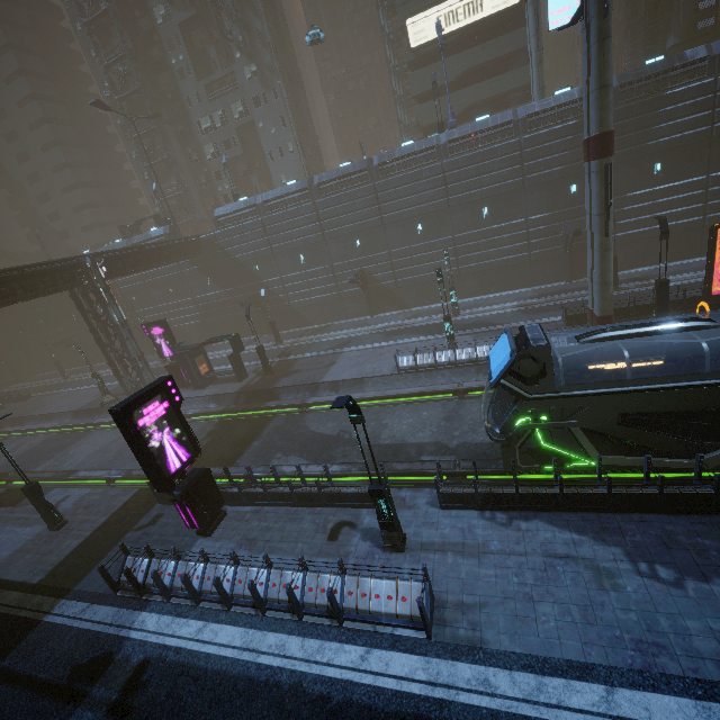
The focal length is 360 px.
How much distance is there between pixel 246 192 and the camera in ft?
169

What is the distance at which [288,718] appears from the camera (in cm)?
790

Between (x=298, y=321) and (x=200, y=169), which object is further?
(x=200, y=169)

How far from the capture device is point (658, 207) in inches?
1080

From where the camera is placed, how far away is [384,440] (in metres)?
18.4

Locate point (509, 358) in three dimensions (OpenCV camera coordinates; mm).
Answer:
(4577, -52, 11055)

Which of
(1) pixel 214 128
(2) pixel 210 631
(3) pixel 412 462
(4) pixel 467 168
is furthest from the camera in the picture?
(1) pixel 214 128

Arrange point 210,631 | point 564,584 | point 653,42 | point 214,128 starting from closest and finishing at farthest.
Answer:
point 564,584 → point 210,631 → point 653,42 → point 214,128

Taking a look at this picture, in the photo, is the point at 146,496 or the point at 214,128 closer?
the point at 146,496

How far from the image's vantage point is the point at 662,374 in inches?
449

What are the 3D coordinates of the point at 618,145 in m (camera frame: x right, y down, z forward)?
(19.04, -15.80, 26.55)

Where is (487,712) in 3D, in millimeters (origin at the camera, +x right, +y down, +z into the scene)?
(2540, 7015, 7160)

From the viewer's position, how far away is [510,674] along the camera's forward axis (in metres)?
7.62

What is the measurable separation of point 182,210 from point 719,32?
197 ft

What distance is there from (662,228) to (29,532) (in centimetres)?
3426

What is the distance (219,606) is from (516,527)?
363 inches

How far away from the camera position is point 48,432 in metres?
32.4

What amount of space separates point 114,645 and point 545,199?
119 ft

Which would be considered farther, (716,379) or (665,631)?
(716,379)

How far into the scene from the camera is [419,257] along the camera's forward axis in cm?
3362

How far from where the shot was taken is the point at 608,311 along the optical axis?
19.8 metres

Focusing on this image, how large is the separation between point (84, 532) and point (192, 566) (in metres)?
8.68

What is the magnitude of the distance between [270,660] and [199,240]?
38845 mm
